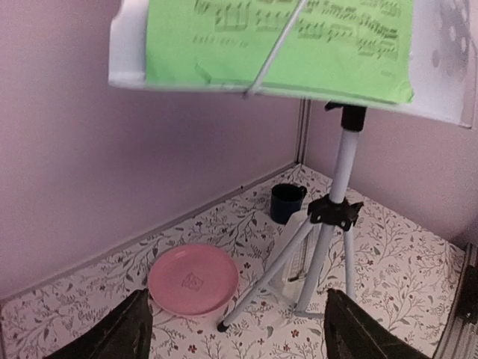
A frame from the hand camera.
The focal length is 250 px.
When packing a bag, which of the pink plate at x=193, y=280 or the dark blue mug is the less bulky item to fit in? the dark blue mug
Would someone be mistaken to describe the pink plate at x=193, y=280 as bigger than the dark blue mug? no
